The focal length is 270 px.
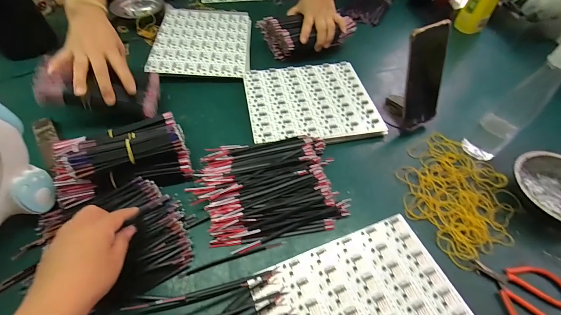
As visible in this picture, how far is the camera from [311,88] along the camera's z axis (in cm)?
53.1

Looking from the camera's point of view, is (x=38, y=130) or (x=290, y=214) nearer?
(x=290, y=214)

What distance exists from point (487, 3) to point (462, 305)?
0.66m

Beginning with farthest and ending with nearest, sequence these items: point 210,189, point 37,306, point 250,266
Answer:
1. point 210,189
2. point 250,266
3. point 37,306

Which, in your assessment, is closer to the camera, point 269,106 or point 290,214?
point 290,214

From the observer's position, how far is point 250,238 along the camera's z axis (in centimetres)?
36.4

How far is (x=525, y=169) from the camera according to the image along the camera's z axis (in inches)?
15.96

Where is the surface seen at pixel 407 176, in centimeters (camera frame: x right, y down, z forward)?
(20.5, 3.0, 43.3)

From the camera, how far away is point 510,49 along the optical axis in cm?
66.6

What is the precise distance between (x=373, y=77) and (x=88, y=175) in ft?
2.18

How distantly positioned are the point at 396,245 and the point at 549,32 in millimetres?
660

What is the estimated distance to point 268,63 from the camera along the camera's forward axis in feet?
1.96

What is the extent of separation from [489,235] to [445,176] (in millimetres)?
100

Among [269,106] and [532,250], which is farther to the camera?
[269,106]

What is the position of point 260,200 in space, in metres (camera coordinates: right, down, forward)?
(-0.029, 0.061, 0.381)

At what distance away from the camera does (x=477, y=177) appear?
423 millimetres

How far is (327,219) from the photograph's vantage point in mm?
383

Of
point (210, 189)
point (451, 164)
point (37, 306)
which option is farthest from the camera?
point (451, 164)

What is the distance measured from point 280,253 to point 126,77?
0.37 metres

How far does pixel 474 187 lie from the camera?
0.41 meters

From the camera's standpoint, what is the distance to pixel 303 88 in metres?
0.53

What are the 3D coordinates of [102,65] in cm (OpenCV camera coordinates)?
(-28.5, -14.7, 42.9)

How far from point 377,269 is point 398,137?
248 millimetres
